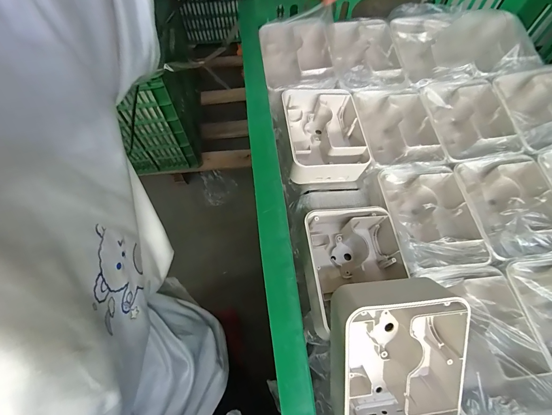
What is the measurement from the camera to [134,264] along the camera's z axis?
10.43 inches

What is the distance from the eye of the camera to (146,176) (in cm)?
112.0

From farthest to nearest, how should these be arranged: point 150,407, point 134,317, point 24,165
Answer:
point 150,407 > point 134,317 > point 24,165

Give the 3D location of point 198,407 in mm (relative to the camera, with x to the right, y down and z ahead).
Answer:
(-95, 246, 359)

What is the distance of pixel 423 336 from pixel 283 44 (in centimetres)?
42.0

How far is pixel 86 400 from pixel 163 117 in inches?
31.38

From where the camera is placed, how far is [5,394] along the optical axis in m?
0.136

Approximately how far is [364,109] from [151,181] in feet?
3.067

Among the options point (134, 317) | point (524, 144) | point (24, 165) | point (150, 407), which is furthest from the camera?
point (524, 144)

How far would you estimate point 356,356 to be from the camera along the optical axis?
0.850 feet

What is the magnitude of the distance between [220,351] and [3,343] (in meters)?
0.323

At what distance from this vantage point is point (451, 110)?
1.346ft

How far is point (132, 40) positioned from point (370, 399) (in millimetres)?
365

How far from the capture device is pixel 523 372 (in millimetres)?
255

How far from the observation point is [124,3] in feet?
0.686

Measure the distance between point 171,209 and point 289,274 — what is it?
39.34 inches

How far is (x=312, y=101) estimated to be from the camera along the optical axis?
1.350ft

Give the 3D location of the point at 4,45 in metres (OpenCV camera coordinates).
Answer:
(-0.126, -0.075, 0.135)

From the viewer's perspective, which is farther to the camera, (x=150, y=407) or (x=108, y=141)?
(x=150, y=407)

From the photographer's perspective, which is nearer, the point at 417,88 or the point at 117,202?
the point at 117,202

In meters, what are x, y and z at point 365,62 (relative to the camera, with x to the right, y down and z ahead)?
(0.129, -0.208, 0.421)

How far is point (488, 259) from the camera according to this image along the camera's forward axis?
0.307 metres
